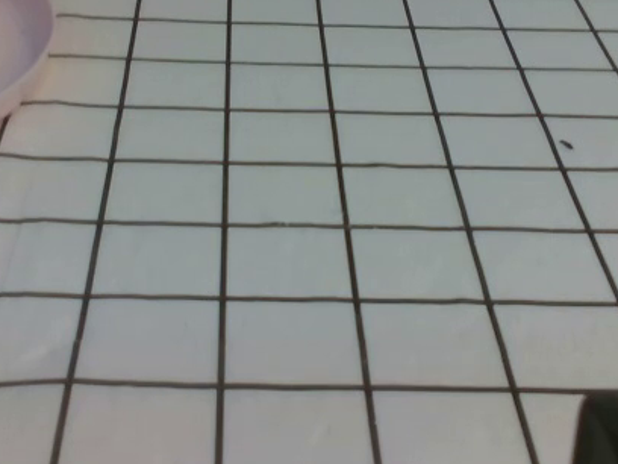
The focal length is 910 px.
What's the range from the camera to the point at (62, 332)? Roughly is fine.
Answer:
About 34 centimeters
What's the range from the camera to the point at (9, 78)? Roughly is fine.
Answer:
About 44 centimeters
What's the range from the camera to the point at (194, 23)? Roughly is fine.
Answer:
About 51 centimeters
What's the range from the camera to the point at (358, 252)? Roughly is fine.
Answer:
About 39 centimeters
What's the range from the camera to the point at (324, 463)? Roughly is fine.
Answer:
About 32 centimeters
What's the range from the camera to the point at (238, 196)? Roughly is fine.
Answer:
About 40 centimeters
